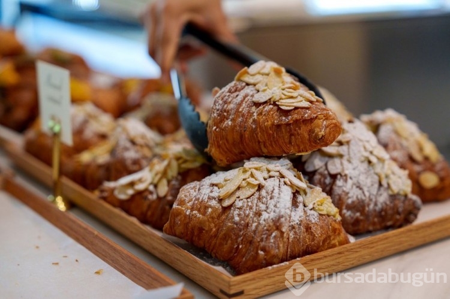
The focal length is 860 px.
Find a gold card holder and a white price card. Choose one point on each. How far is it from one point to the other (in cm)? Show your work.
Gold card holder: pixel (56, 165), depth ≈ 90.2 cm
White price card: pixel (54, 98), depth ≈ 88.7 cm
Difference across the image ≈ 6.9 cm
Depth difference = 90.2 − 88.7 = 1.5 cm
Distance = √(difference across the image² + depth difference²) = √(6.9² + 1.5²) = 7.1 cm
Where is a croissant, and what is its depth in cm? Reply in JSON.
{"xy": [255, 216], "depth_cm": 67.4}
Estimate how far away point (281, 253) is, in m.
0.672
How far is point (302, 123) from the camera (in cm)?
68.3
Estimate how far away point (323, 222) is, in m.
0.693
